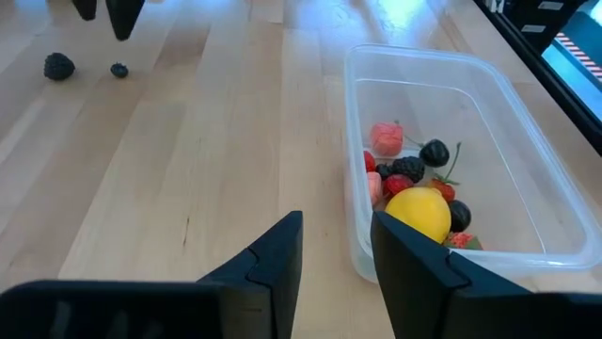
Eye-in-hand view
Operator: Using screen coordinates where y increases downward, is the dy needed to move a cursor from the produce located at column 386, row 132 to the yellow lemon positive or negative?
Robot: positive
Operator: To avoid crossing, the arm entering from the image's right edge should take which object, the dark bumpy berry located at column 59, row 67 or the produce?
Robot: the produce
Operator: Which way would a fan aimed from the produce at the dark bumpy berry push the air, right or left as seen by the camera?
Robot: left
Operator: Suppose you tipped the photo onto its side so its top edge faced right. Which of the produce or the dark bumpy berry would sit nearer the right edge?
Robot: the dark bumpy berry
Operator: Which side of the image, left or right, is farther from the yellow lemon?
Robot: left
